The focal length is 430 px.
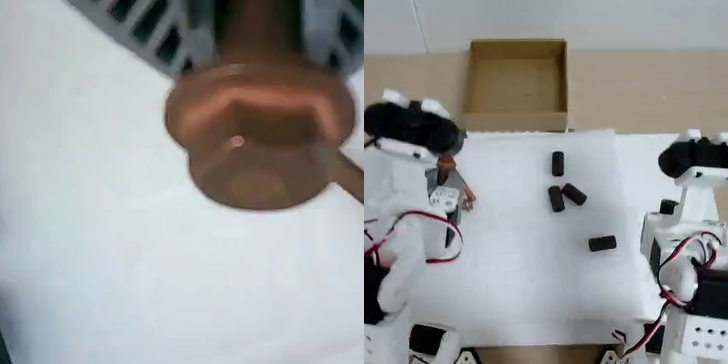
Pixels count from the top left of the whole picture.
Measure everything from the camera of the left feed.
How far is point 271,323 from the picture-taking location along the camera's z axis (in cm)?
27.3

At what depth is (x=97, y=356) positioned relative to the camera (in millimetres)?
264

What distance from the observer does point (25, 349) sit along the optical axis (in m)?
0.26

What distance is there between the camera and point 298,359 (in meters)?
0.27

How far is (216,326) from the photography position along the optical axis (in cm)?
27.1

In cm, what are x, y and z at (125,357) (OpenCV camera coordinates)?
(-3.5, 10.9, 26.5)

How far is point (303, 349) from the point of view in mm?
269

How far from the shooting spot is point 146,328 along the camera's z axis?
0.880ft

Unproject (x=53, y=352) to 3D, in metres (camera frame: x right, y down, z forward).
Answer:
(-0.080, 0.106, 0.263)

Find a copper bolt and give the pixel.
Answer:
(259,130)

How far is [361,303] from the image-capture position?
0.28 meters
